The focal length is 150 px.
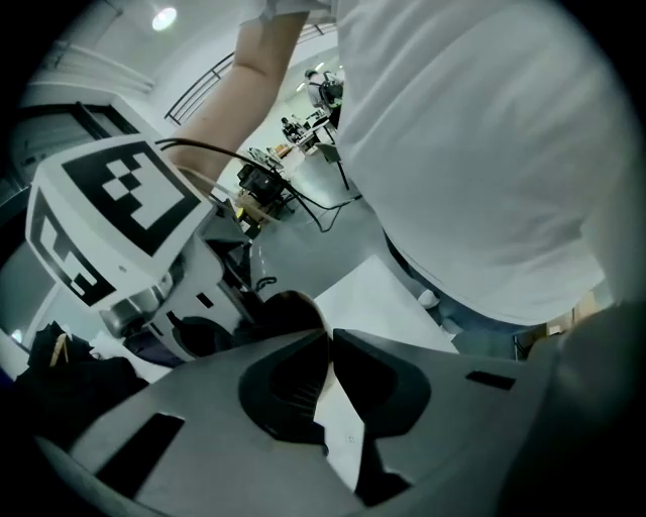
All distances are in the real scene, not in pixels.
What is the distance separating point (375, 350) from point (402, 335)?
27.0 centimetres

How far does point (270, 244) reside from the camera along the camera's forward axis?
97.08 inches

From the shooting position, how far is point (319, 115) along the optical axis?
2.943 metres

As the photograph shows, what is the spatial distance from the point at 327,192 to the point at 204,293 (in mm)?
2492

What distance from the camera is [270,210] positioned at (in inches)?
115.55

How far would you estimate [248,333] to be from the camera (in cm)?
8.2

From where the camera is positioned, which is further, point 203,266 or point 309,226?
point 309,226

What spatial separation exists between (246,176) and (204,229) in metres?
3.048

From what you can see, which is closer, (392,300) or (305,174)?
(392,300)

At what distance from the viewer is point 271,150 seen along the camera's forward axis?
3328mm

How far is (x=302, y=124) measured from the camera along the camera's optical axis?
2.977 meters

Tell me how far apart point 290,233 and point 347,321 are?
6.953ft

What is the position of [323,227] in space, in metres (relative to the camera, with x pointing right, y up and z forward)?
(-0.036, 0.388, 2.001)

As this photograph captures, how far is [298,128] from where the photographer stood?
117.60 inches

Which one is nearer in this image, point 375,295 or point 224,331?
point 224,331

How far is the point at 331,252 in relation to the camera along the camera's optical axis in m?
1.718

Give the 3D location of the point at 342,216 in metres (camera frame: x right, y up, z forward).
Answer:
(0.211, 0.518, 1.913)
